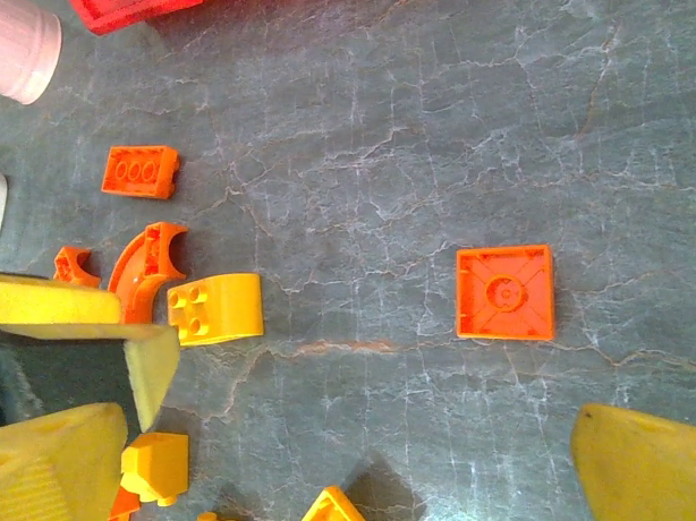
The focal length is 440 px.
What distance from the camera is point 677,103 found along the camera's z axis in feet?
0.474

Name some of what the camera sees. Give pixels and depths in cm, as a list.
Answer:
- orange square brick (503, 290): 15.6 cm

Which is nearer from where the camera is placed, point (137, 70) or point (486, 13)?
point (486, 13)

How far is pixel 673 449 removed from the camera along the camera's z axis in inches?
2.75

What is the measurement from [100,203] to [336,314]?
229 mm

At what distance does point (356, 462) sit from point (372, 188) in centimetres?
12.1

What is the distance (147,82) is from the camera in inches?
12.49

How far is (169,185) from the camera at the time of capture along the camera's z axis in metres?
0.276

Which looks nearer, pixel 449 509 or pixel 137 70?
pixel 449 509

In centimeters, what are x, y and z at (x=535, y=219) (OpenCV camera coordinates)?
(6.9, -1.5, 16.3)

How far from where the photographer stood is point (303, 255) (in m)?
0.219

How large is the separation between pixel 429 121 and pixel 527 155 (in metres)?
0.046

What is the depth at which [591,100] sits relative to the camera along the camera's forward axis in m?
0.159

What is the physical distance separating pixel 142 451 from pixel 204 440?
0.031m

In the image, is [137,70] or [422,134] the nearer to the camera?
[422,134]

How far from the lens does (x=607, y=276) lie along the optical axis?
0.488ft

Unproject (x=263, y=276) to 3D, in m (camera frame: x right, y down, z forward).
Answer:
(-0.044, 0.009, 0.231)

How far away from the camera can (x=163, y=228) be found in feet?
0.839
